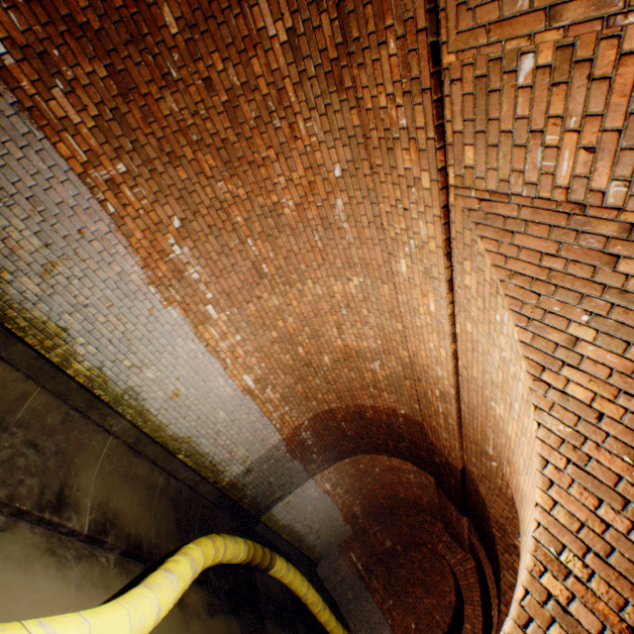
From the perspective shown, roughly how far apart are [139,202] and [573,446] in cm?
472

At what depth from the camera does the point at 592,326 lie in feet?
6.58

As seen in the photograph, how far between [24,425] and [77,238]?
224 cm

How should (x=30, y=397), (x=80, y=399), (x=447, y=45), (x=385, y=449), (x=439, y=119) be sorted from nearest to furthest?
(x=447, y=45) < (x=439, y=119) < (x=30, y=397) < (x=80, y=399) < (x=385, y=449)

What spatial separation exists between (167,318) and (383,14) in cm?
413

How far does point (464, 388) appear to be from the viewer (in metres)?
4.24

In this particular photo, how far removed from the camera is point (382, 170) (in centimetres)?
297

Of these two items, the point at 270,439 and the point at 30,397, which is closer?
the point at 30,397

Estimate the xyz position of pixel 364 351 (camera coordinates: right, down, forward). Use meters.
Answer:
(0.85, 0.61, 5.70)

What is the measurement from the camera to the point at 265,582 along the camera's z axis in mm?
7410

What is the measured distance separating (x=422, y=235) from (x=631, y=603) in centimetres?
278

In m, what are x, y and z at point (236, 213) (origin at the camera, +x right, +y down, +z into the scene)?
(-1.06, -1.36, 4.18)

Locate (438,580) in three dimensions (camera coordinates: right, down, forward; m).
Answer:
(3.87, 8.39, 10.11)

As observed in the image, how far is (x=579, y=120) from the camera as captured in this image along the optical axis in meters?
1.67

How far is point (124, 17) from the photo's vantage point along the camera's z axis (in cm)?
294

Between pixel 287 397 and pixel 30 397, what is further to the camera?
pixel 287 397

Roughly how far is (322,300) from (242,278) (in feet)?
4.24

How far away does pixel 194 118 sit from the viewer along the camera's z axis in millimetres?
3482

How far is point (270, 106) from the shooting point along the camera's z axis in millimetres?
3318

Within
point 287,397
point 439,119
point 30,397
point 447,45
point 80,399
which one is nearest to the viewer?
point 447,45

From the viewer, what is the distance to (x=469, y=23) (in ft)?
5.89

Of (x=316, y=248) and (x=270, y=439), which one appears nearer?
(x=316, y=248)

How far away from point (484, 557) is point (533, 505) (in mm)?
8299
